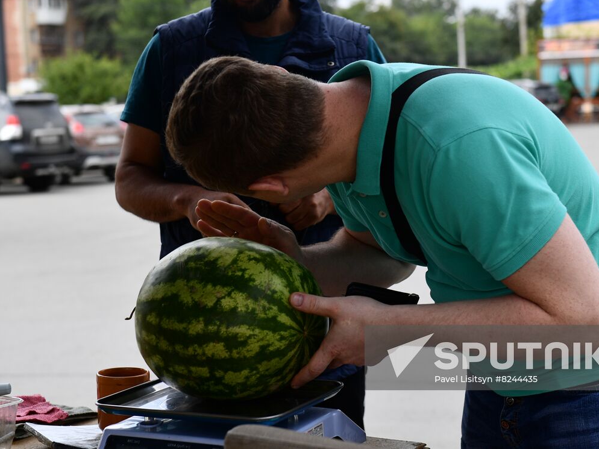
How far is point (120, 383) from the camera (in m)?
2.16
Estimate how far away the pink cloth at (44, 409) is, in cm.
227.9
